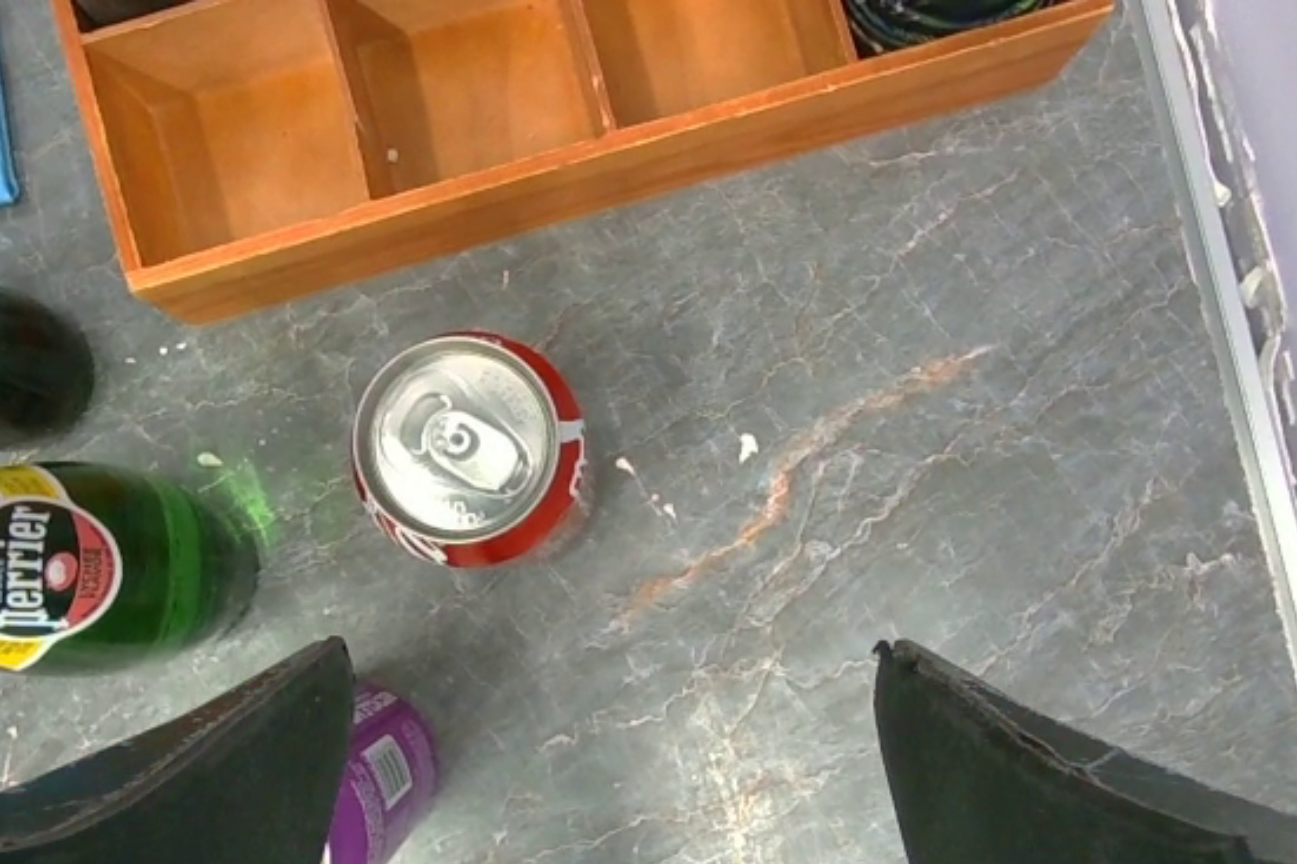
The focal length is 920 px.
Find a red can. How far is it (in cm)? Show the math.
Position in the image: (467, 424)
Edge pixels: (464, 332), (474, 565)
Size in the image = √((474 - 464)² + (565 - 332)²) = 233 px
True size ≈ 6.1 cm
Depth = focal length · true size / size in the image = 920 · 6.1 / 233 = 24.1 cm
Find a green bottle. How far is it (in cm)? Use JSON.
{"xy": [38, 566], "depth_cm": 23.1}
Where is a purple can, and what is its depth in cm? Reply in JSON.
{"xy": [389, 782], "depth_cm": 28.0}
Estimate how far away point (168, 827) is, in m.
0.090
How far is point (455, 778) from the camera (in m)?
0.352
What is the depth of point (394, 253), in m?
0.337
